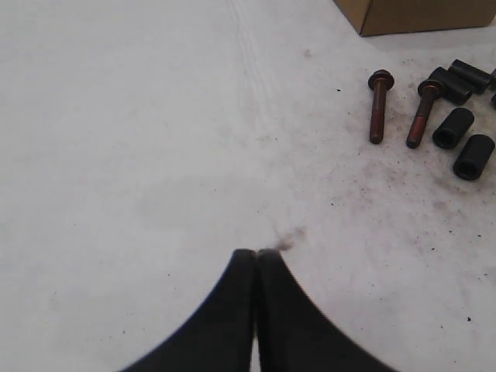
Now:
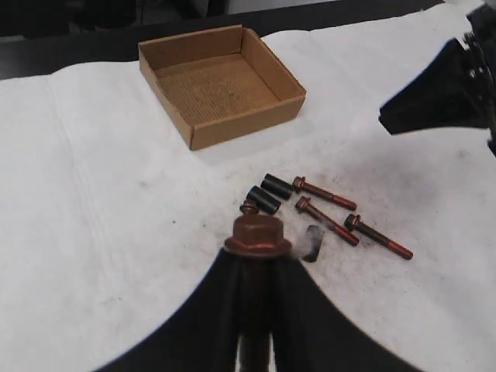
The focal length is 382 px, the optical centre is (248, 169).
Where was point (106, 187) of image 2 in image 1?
[269, 51]
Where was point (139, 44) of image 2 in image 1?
out of view
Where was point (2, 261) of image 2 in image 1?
[165, 88]
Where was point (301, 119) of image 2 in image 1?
[494, 28]
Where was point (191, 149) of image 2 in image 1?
[360, 34]
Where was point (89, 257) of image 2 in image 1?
[247, 101]
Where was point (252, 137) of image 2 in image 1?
[434, 34]
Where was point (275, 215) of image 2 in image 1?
[464, 106]
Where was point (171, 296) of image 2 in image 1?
[332, 151]
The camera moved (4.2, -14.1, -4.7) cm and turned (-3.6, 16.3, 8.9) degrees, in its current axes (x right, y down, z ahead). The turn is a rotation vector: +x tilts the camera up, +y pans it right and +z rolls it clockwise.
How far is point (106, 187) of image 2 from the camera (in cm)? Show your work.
Match in image 1: (269, 51)
Lens distortion: small
With the camera's turn undone = (269, 51) rotated by (3.6, -16.3, -8.9) degrees = (137, 27)
Disparity in y = 27 - 187 = -160 px
Pixels from centre = 27 - 169 = -142 px
Depth = (focal length × move down - pixels from centre × move ahead) / disparity = (382 × (-14.1) - (-142) × (-4.7)) / (-160) = (-5386.2 - 667.4) / (-160) = -6053.6 / (-160) = 37.8 cm
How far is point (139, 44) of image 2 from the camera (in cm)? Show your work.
Match in image 1: out of view, so can't triangulate
Estimated depth ≈ 46.1 cm
